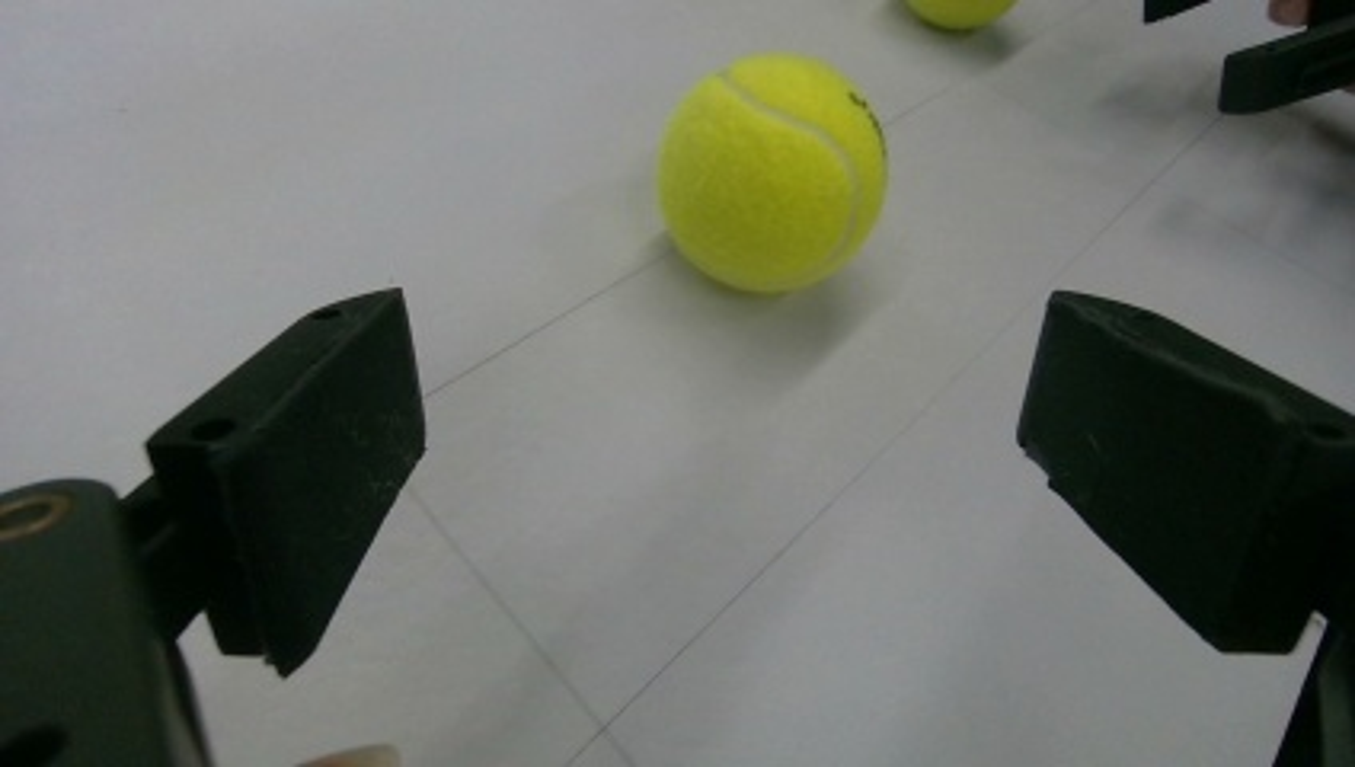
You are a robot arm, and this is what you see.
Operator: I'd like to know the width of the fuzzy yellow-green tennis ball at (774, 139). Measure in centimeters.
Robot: 6.0
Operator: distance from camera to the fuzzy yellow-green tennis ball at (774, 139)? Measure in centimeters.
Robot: 17.2
